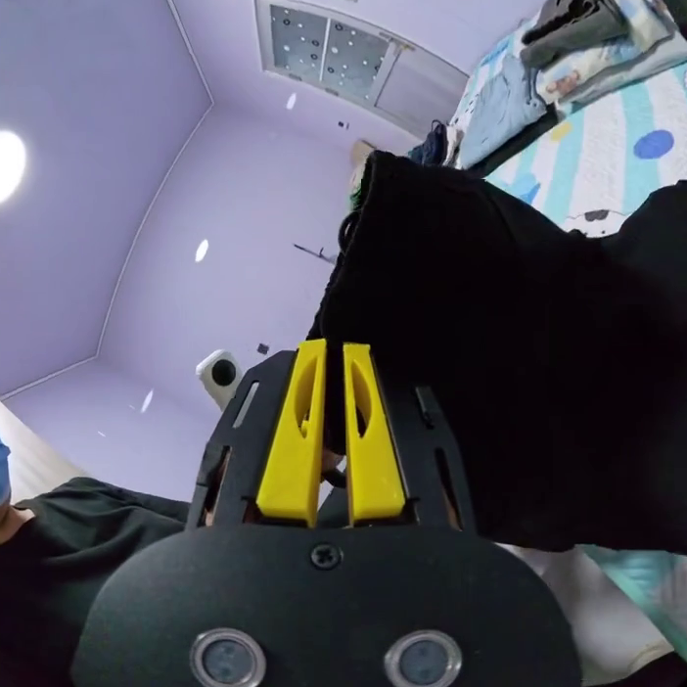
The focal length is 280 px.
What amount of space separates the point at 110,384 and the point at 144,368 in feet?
1.182

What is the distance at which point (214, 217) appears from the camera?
80.99 inches

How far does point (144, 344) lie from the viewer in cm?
214.0

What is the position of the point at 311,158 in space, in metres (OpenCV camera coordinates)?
(-0.265, -1.605, 2.091)

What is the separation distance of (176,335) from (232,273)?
2.436ft

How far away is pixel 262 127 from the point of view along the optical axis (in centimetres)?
196.6

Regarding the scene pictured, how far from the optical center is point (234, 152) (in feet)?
6.462

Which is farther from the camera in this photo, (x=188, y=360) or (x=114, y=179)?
(x=188, y=360)

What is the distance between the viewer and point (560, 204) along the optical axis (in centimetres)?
28.0

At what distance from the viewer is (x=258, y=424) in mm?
78

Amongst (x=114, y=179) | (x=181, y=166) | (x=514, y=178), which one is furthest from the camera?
(x=181, y=166)

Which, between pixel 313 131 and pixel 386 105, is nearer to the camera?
pixel 386 105

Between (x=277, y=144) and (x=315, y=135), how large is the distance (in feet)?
1.117

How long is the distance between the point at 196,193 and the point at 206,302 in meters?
0.973

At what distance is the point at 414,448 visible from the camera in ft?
0.239

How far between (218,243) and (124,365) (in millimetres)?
1468

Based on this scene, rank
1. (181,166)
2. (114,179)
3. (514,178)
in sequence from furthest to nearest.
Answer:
(181,166)
(114,179)
(514,178)

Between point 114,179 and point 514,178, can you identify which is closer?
point 514,178

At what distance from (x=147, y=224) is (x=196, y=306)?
90.4cm

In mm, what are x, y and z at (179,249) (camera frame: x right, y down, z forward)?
(-1399, -813, 2054)

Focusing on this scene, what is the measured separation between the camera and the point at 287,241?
2.188 meters

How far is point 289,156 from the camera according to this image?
2.058m

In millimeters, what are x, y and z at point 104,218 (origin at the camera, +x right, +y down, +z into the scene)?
(-1793, -950, 1491)
